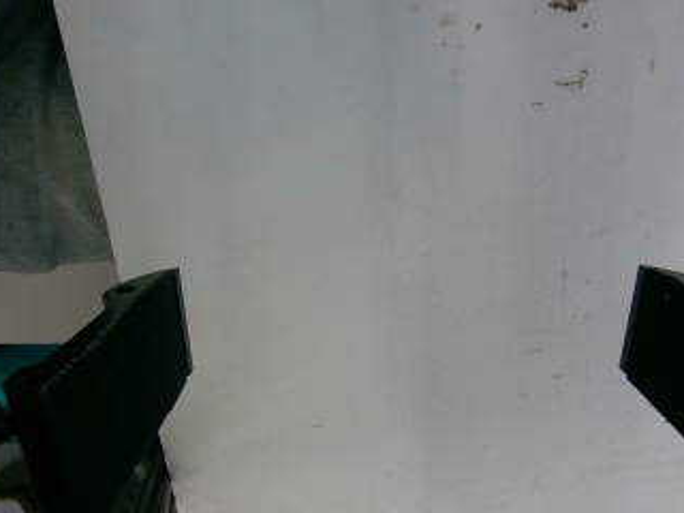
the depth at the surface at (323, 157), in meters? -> Roughly 0.233 m.
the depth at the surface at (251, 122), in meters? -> The surface at (251, 122) sits about 0.233 m away.
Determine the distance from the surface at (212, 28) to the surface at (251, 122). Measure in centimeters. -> Approximately 4.7 cm.
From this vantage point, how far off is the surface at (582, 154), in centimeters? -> About 21.9 cm from the camera.
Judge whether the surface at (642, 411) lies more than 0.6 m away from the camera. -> no
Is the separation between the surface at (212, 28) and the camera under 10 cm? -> no
